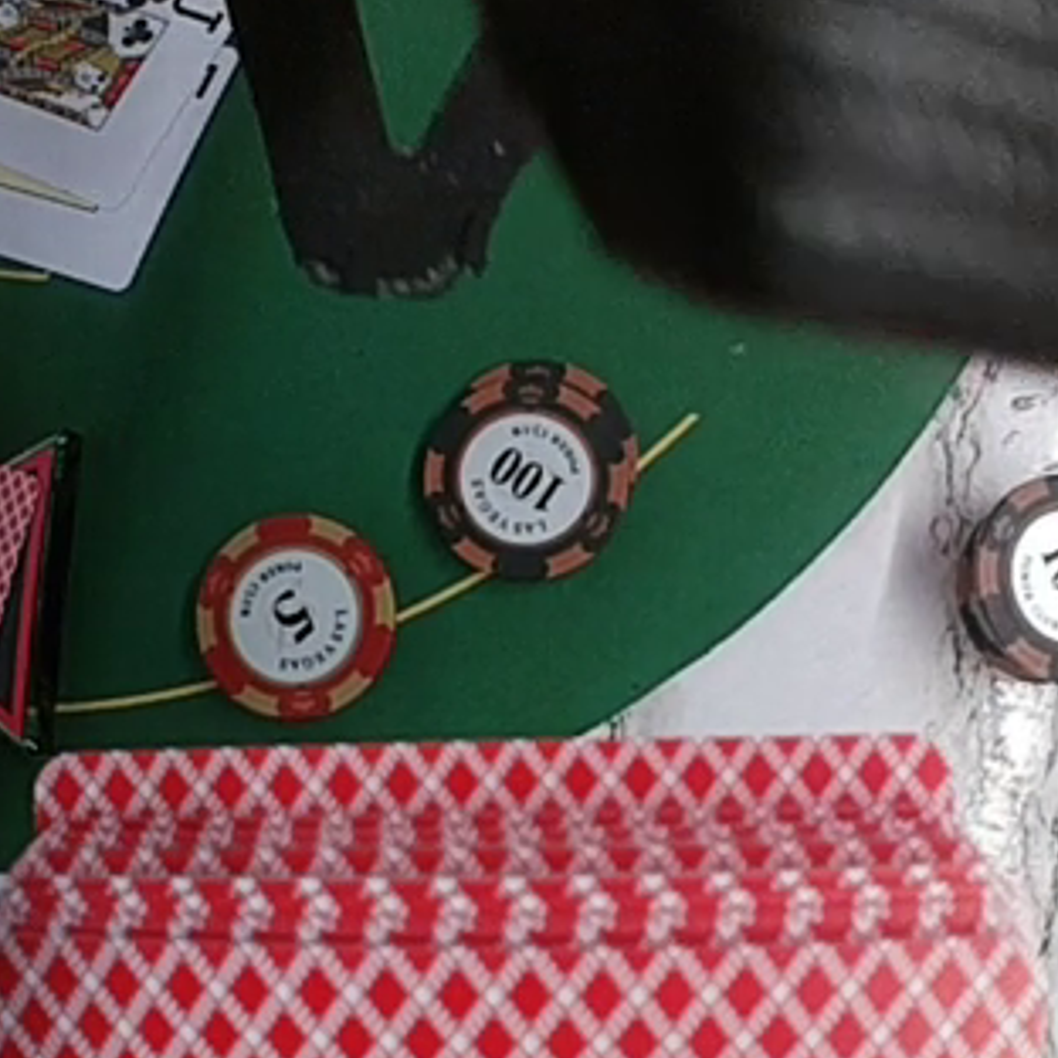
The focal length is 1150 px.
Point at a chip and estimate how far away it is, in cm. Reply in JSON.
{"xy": [527, 462], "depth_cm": 22.0}
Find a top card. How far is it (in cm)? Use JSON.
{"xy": [52, 52], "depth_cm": 22.9}
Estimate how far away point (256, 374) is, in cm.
22.9
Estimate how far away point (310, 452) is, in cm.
22.9
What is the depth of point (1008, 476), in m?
0.22
